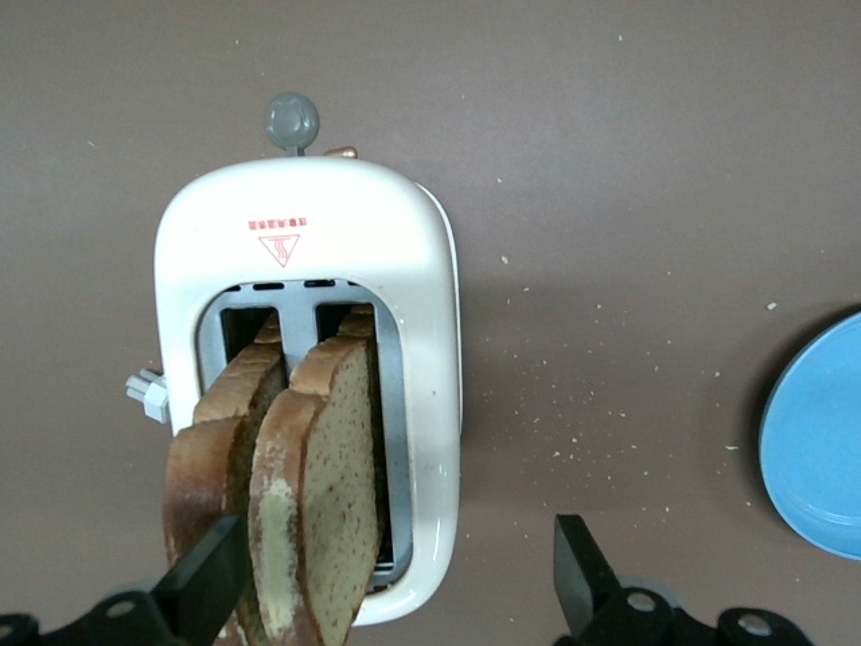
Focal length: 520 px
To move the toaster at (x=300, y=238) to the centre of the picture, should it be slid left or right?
right
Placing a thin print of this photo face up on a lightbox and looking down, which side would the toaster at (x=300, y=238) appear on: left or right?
left
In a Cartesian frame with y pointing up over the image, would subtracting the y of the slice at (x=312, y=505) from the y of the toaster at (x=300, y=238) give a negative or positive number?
positive
